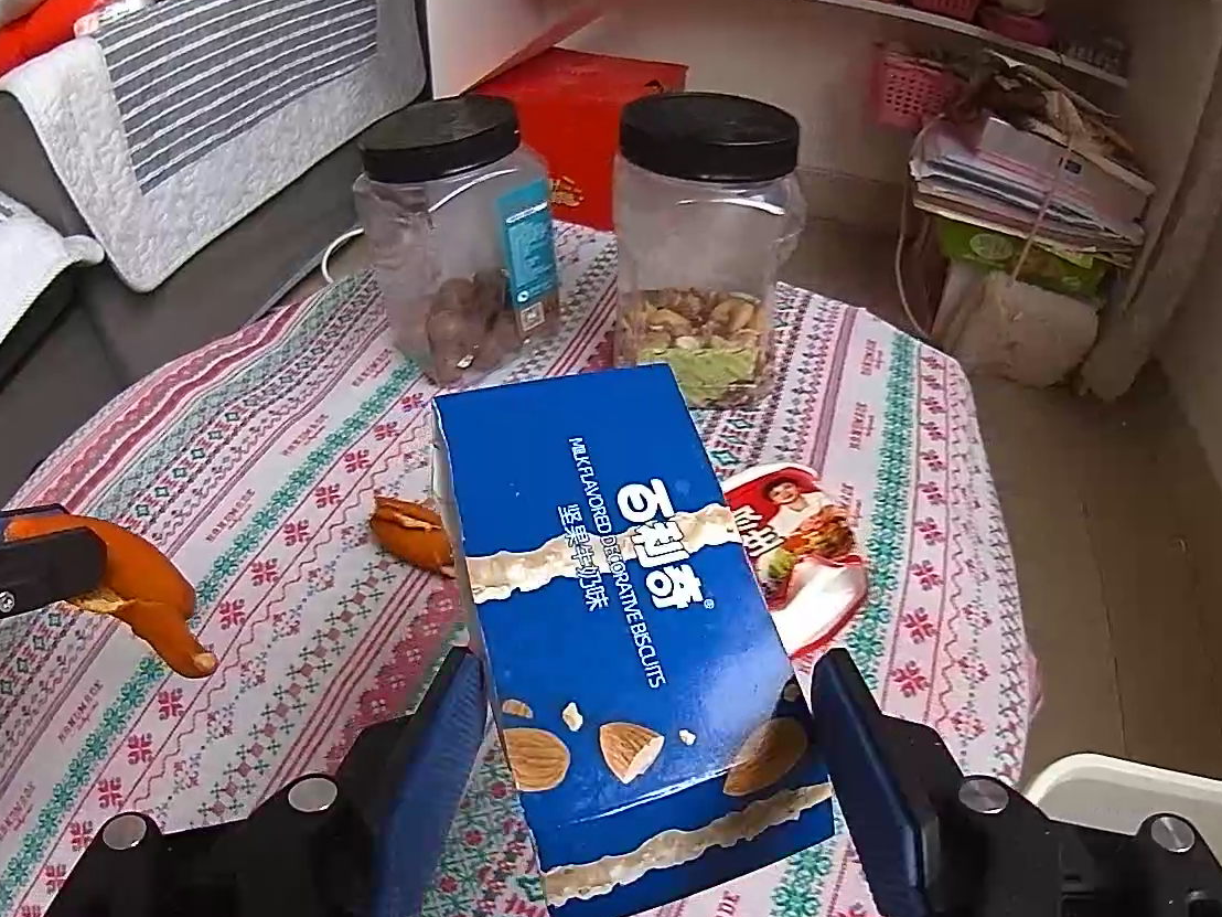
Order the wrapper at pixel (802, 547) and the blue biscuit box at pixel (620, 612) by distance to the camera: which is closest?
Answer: blue biscuit box
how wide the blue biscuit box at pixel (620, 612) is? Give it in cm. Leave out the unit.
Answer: 5.3
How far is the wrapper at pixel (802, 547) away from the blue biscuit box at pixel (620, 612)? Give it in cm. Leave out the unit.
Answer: 17.2
